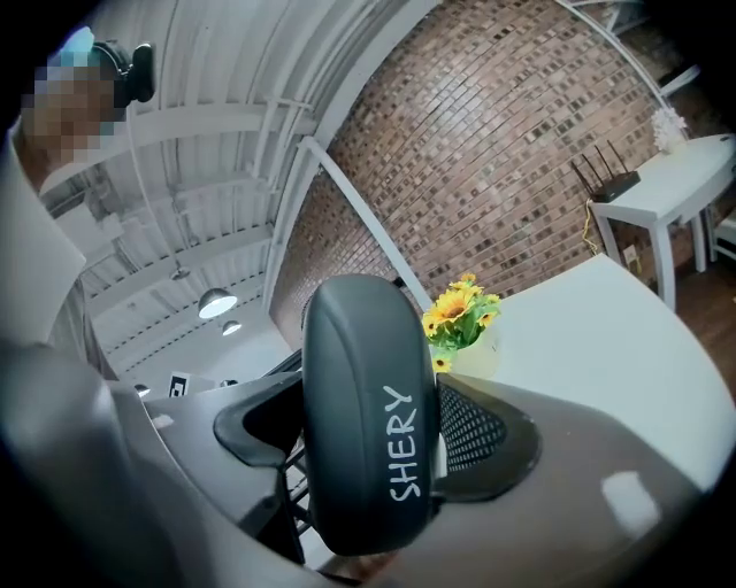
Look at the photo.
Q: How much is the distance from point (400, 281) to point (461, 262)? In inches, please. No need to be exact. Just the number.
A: 21
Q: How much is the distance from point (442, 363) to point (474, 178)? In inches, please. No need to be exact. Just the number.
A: 42
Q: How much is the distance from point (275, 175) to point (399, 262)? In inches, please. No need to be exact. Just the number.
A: 60
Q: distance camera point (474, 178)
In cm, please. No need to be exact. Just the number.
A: 83
